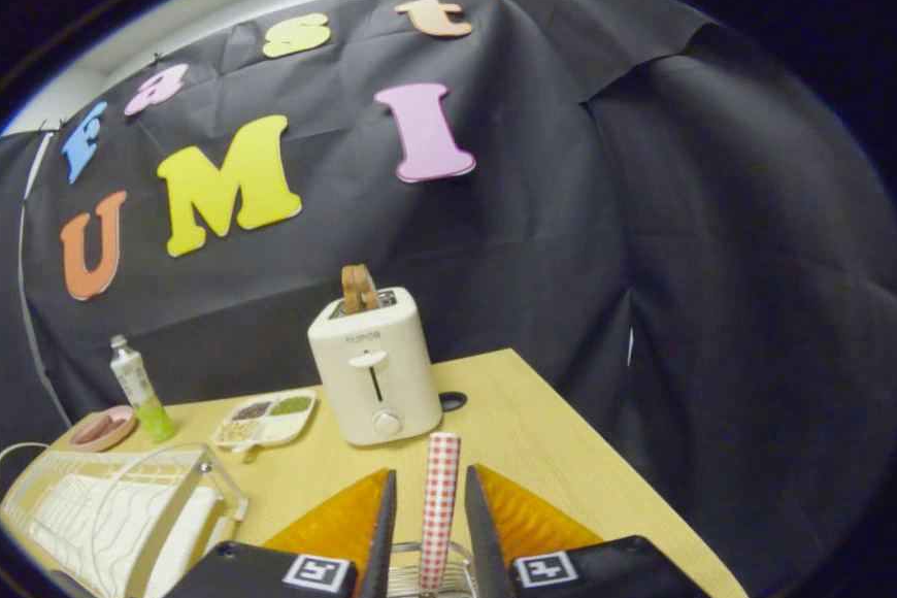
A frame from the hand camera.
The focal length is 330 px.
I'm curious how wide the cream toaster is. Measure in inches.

4.5 inches

